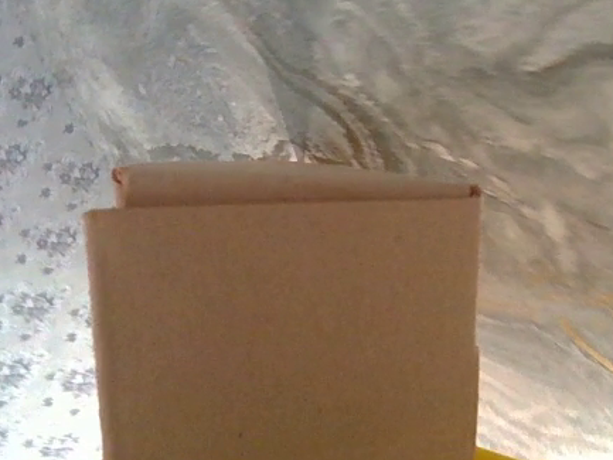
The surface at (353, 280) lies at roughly 5.8 centimetres from the camera.
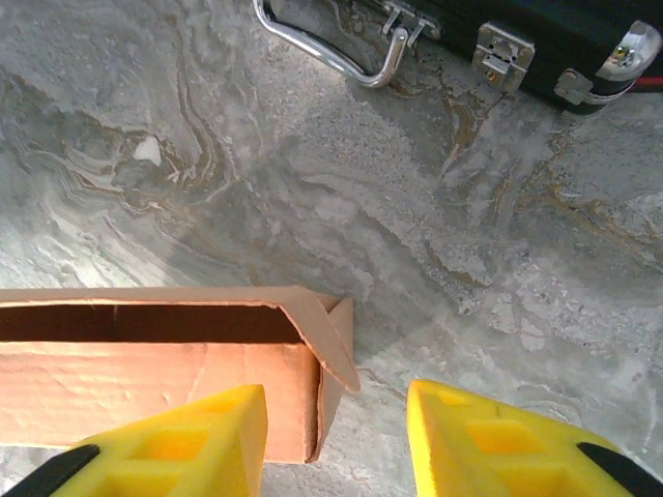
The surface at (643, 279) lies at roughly 19.8 centimetres from the camera.
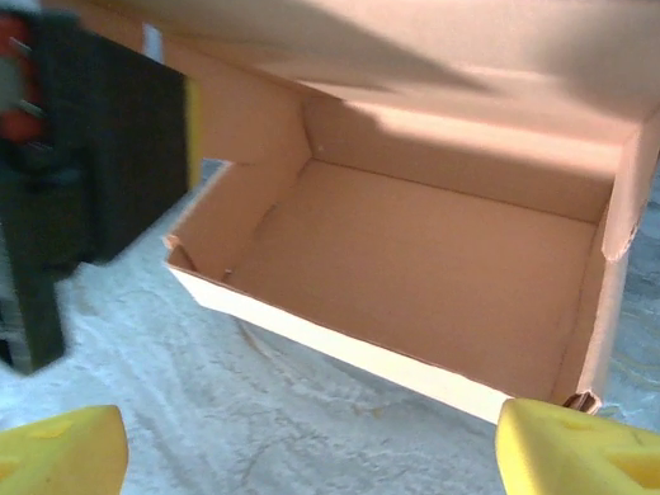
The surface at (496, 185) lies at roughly 21.6 centimetres from the camera.
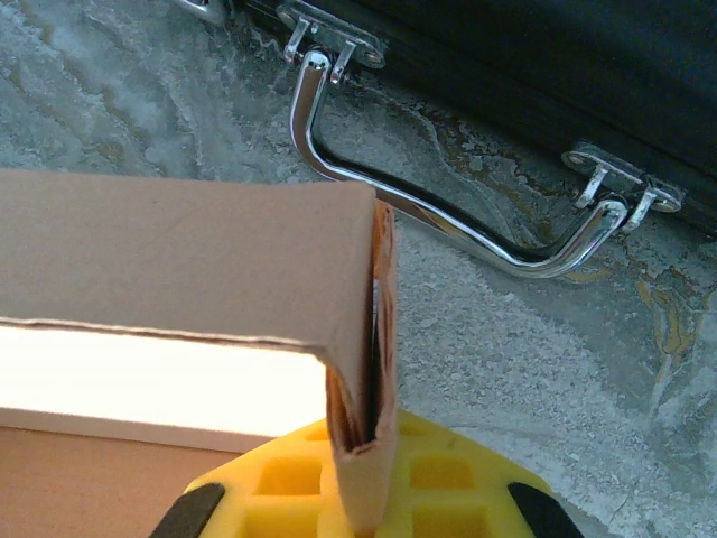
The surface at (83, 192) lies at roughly 6.9 centimetres from the camera.
